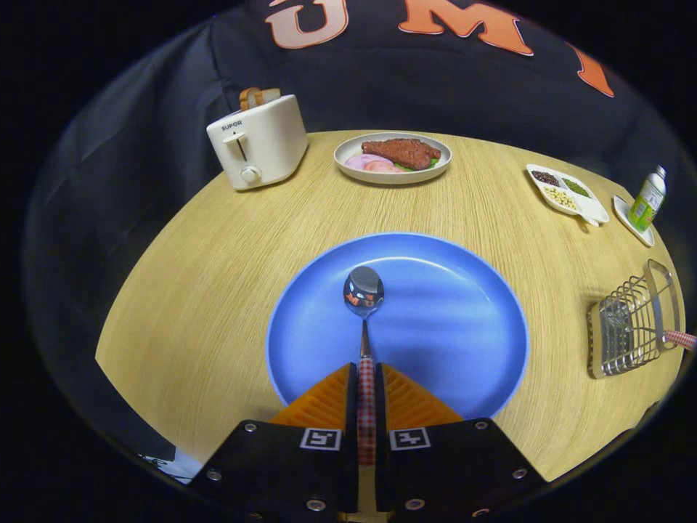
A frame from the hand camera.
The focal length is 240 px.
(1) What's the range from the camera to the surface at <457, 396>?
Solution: about 13.5 centimetres
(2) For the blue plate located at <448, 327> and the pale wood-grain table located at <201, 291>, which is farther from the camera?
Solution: the pale wood-grain table
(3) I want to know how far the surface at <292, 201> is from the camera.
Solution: about 35.4 centimetres
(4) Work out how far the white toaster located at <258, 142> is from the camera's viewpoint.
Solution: about 31.8 centimetres
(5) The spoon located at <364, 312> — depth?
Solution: about 19.3 centimetres
